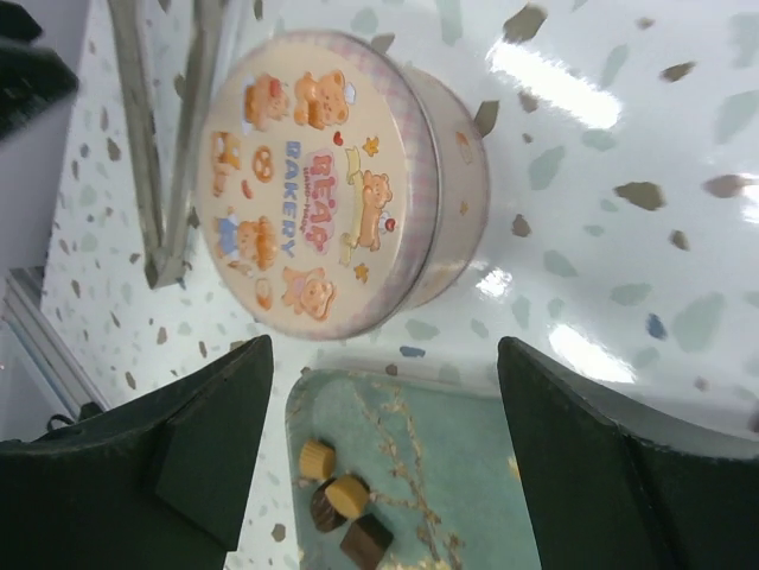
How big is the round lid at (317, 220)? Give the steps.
True size ≈ 12.5 cm
Edge pixels: (317, 32), (317, 339)
Apparent size = 339 − 32 = 307 px
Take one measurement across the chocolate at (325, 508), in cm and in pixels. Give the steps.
True size ≈ 2.9 cm
Edge pixels: (319, 487), (331, 529)
Apparent size = √((331 − 319)² + (529 − 487)²) = 44 px
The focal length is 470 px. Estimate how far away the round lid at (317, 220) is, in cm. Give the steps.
Distance = focal length × true size / apparent size = 470 × 12.5 / 307 = 19.1 cm
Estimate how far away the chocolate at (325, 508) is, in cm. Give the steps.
Distance = focal length × true size / apparent size = 470 × 2.9 / 44 = 31.0 cm
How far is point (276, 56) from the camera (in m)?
0.19
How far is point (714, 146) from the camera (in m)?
0.18
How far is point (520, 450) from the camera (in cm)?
12.4
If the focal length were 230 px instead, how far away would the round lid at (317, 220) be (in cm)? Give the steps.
Distance = focal length × true size / apparent size = 230 × 12.5 / 307 = 9.4 cm
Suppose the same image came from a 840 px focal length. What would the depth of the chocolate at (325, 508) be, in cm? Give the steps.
Distance = focal length × true size / apparent size = 840 × 2.9 / 44 = 55.4 cm
